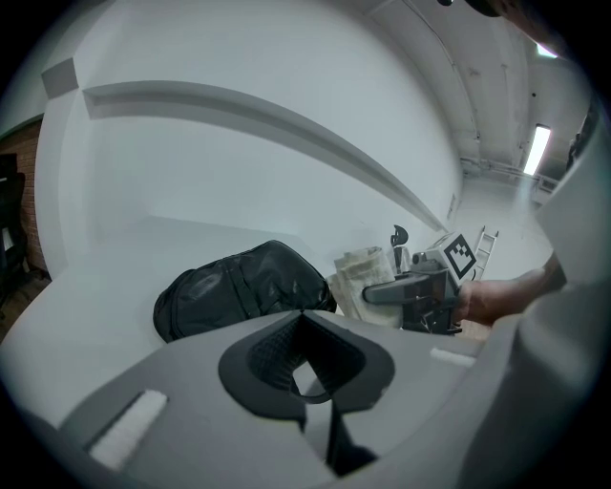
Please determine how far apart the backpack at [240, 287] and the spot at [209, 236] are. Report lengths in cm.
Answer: approx. 49.7 centimetres
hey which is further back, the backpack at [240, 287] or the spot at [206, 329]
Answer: the backpack at [240, 287]
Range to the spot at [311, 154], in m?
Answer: approx. 0.896 metres
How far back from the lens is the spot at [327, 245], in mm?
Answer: approx. 1270 millimetres
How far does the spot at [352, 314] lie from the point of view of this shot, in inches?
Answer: approx. 8.4 inches
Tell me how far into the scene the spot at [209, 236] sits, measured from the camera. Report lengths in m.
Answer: approx. 0.623 metres
